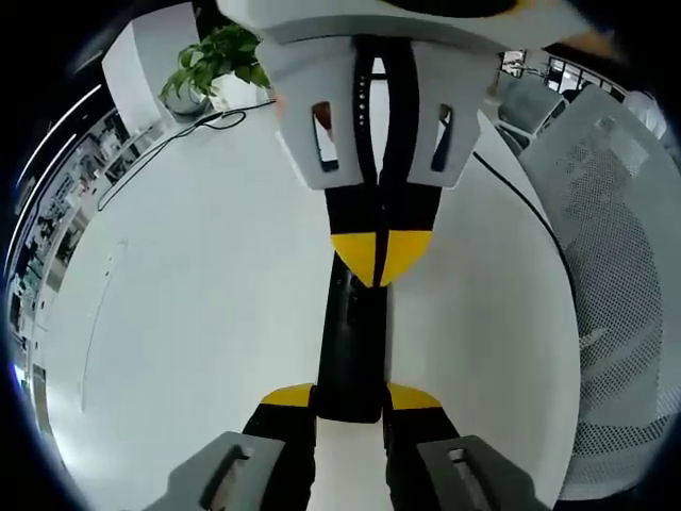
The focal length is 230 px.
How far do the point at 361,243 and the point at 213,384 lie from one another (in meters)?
0.15

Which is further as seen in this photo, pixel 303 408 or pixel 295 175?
pixel 295 175

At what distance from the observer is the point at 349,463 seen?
10.1 cm

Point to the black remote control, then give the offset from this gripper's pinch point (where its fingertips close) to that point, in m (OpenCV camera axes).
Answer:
[351,341], offset (0.002, -0.008, 0.006)

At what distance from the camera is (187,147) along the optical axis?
0.36m

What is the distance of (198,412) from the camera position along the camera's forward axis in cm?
11.6

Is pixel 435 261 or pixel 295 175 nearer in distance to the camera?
pixel 435 261

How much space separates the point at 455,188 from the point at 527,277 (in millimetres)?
114

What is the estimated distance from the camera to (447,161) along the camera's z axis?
0.08 m

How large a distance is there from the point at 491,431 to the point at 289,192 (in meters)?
0.27

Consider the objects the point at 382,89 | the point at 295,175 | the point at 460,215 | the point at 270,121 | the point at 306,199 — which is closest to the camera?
the point at 460,215

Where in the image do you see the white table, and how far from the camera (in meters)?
[192,298], 0.164 meters

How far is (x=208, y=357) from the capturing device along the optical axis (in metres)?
0.14

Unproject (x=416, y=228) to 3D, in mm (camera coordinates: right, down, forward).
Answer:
(29, -19, 98)

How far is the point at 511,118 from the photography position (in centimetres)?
85.8

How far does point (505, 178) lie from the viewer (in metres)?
0.22

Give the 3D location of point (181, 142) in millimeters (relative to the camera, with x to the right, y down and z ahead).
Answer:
(-460, -345, 397)

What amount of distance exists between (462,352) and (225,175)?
33.6 centimetres

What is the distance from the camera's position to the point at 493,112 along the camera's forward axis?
101.9 centimetres
